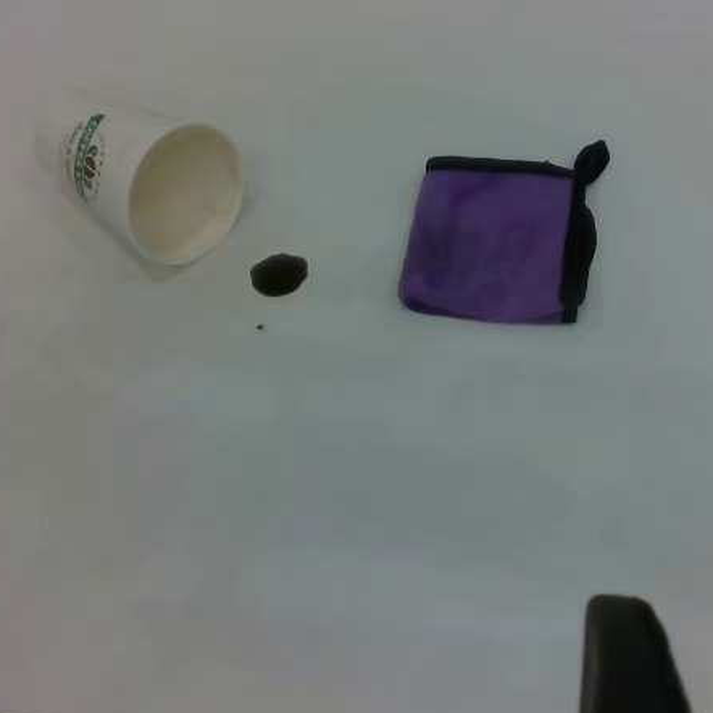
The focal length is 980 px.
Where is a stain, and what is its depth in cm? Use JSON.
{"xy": [281, 273], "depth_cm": 61.0}
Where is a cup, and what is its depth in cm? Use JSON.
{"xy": [158, 178], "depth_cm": 60.1}
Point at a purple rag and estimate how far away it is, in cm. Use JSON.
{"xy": [504, 241], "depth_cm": 59.9}
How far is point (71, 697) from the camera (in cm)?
47.9
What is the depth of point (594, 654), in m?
0.107
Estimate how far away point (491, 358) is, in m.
0.564
